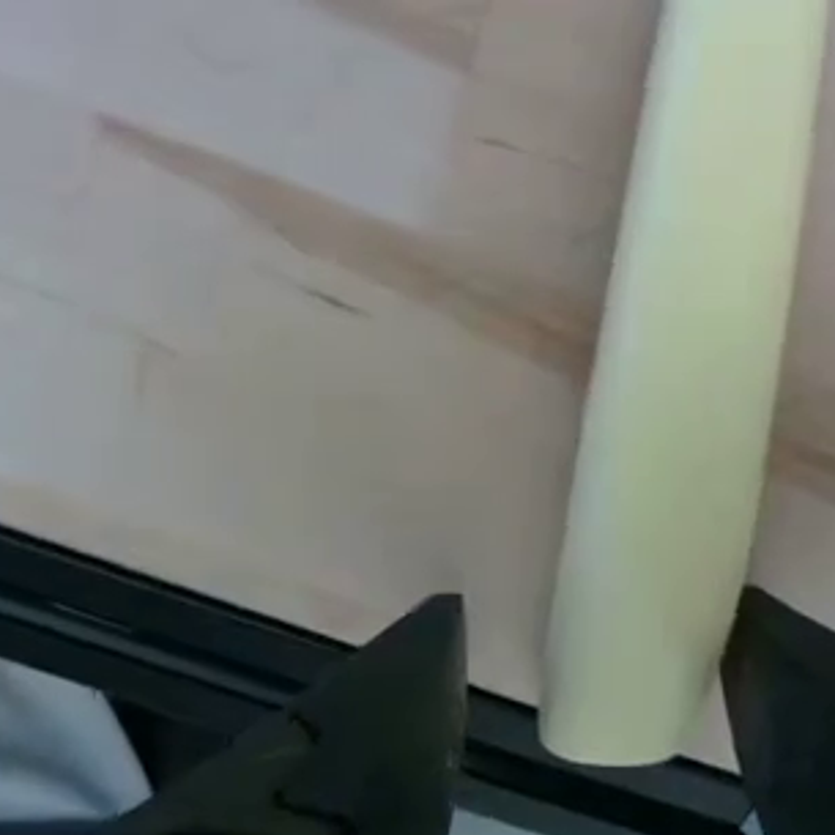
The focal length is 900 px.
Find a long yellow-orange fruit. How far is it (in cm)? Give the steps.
Location: (683, 387)
Edges: (599, 363), (774, 393)
Apparent span = √((774 − 599)² + (393 − 363)²) = 178 px
True span ≈ 1.6 cm
Distance from the camera = focal length × true span / apparent span = 900 × 1.6 / 178 = 8.1 cm
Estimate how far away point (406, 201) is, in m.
0.079
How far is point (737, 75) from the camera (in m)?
0.072
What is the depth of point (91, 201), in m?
0.081
